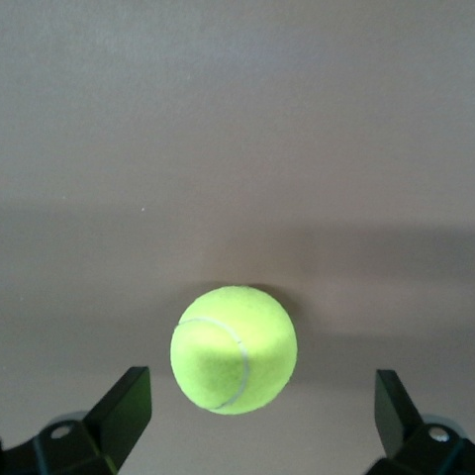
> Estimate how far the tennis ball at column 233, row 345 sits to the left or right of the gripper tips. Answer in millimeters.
My estimate is 15 millimeters to the left.
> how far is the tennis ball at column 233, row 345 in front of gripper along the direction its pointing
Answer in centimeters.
About 1.0 centimeters.
